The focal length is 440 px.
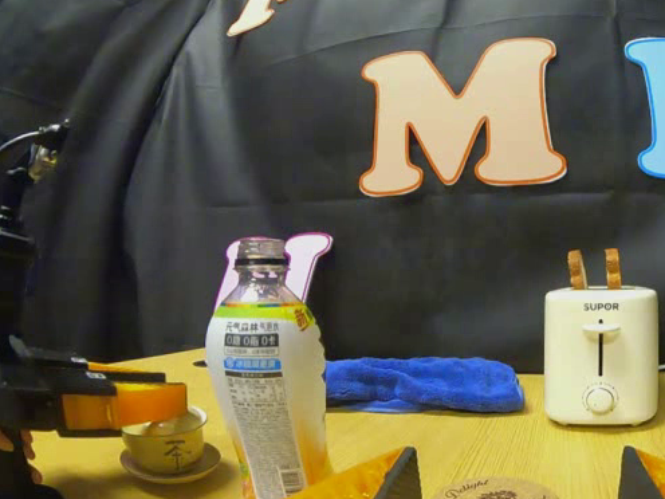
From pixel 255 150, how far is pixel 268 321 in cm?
86.8

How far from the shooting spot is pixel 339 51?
0.92 metres

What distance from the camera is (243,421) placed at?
0.21 meters

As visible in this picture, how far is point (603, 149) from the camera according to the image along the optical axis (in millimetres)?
585

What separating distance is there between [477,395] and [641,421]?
0.683 feet

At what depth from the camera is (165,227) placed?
1042 mm

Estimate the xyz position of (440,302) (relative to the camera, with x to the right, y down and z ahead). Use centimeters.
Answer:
(19.2, 10.9, 75.1)

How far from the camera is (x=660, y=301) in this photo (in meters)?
0.52

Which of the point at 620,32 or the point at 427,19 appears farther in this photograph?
the point at 427,19

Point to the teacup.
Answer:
(162, 443)

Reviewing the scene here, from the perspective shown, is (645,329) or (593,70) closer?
(645,329)

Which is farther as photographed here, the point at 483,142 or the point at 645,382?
the point at 483,142

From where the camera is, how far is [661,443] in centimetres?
28.4

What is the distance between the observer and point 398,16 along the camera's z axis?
85.9 centimetres

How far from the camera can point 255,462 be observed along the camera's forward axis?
0.21 m

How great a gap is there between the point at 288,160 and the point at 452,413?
68.4 centimetres

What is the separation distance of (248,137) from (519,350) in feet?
2.69

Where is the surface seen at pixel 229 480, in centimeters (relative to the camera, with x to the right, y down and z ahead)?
(-11.4, 21.6, 32.8)
